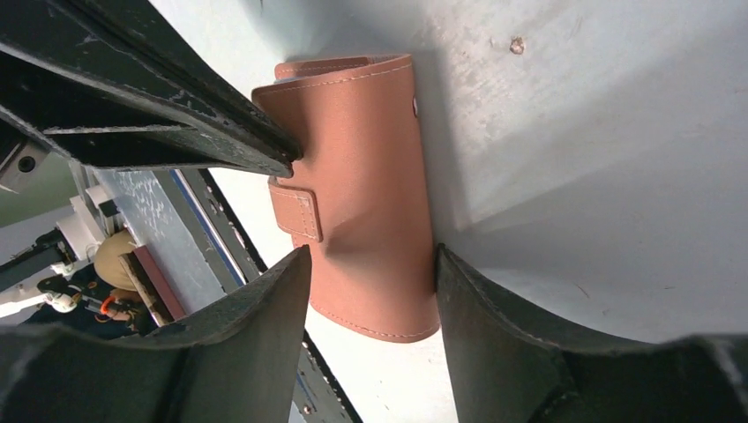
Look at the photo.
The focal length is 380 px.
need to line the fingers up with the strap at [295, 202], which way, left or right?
That's left.
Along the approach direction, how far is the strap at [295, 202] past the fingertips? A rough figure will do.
0.02 metres ahead.
